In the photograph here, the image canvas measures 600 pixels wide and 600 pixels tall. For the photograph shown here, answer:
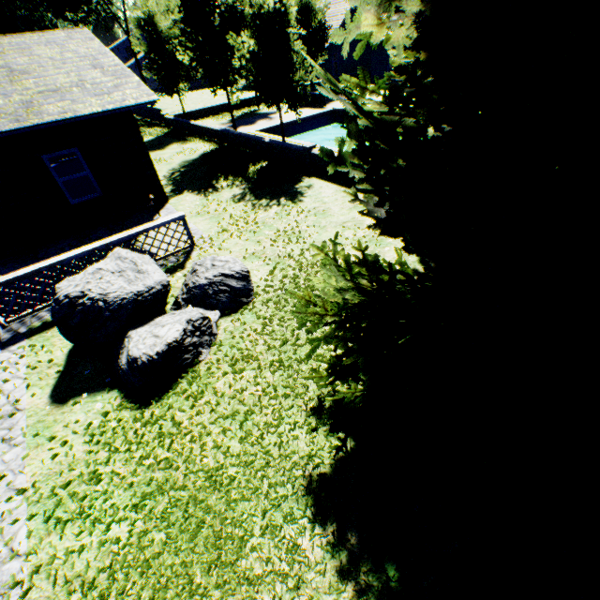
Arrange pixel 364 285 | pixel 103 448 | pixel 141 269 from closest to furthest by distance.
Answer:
pixel 364 285
pixel 103 448
pixel 141 269

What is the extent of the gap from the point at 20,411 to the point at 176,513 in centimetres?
375

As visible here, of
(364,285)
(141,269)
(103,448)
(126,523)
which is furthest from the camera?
(141,269)

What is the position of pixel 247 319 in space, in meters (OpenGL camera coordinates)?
(-1.11, -0.41, -6.41)

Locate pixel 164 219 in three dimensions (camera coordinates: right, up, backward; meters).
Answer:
(-3.70, 2.19, -8.20)

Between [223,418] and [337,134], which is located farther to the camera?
[337,134]

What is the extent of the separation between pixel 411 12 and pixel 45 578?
6.92 m

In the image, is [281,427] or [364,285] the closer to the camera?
[364,285]

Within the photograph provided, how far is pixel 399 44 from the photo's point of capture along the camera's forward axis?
2.82 m

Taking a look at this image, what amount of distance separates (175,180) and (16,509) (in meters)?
13.6

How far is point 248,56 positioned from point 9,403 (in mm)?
14489

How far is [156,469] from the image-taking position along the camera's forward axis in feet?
14.0

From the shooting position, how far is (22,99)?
28.2 feet

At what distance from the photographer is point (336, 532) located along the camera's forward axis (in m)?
3.48

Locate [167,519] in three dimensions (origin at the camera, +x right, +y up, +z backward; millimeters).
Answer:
(-1647, -2729, -3725)

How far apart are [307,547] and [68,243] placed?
11.7 metres

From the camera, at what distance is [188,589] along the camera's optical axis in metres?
3.21

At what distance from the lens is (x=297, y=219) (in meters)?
9.70

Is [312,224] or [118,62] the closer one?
[312,224]

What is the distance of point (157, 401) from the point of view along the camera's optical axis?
5.09 metres

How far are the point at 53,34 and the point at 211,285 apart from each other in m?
13.8

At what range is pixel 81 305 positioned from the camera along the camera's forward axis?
550 cm

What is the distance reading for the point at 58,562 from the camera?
357 cm
